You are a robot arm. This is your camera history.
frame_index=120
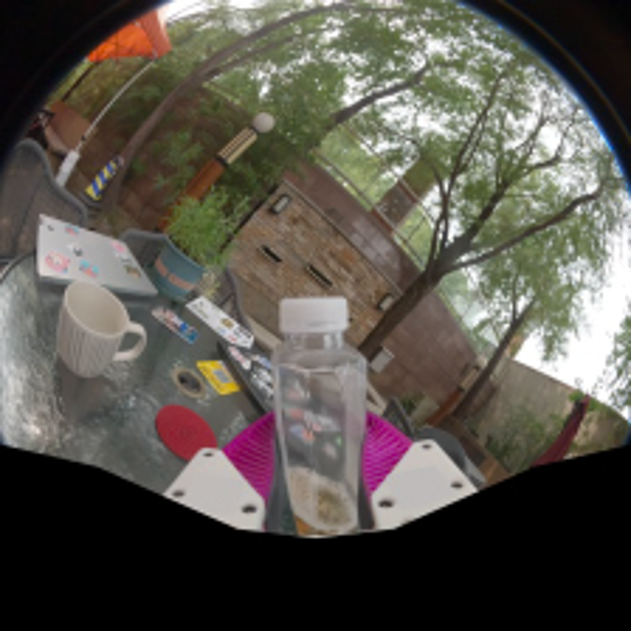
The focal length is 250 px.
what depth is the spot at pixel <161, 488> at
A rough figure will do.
15 cm.
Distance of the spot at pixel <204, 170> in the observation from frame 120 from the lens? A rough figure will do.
199 cm.
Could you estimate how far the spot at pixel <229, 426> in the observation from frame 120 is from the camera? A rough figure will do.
33 cm.
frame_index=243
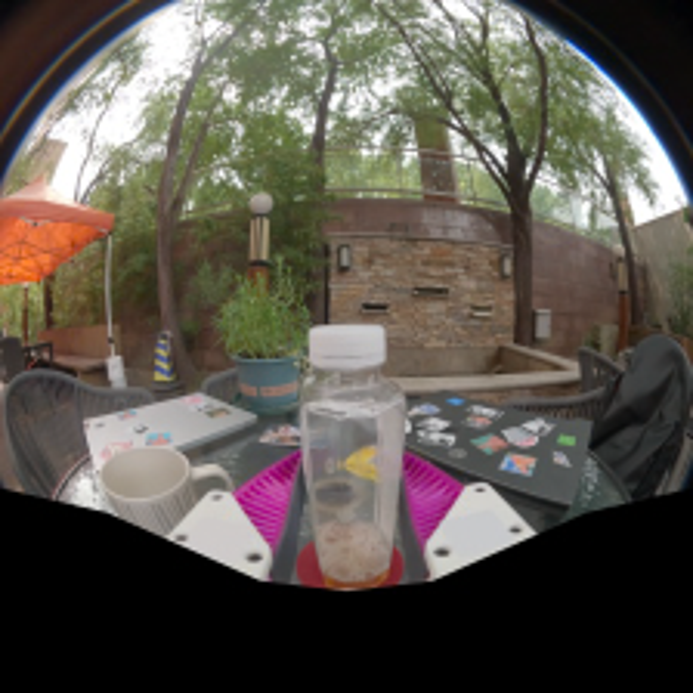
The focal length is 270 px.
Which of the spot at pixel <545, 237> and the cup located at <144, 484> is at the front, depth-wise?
The cup located at <144, 484>.
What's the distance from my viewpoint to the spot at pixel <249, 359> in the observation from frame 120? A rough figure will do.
56 cm.
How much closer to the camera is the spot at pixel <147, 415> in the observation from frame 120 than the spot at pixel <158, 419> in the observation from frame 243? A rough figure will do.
17 cm.
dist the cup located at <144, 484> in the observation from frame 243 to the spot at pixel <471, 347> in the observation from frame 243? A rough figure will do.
349 cm.
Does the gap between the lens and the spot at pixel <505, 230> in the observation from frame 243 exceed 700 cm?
No.
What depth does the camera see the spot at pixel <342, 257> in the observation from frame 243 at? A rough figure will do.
308 cm.
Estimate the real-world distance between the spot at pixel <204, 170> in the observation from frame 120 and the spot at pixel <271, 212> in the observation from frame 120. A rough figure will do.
114 cm.
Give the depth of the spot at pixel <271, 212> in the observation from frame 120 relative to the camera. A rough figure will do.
297 cm.
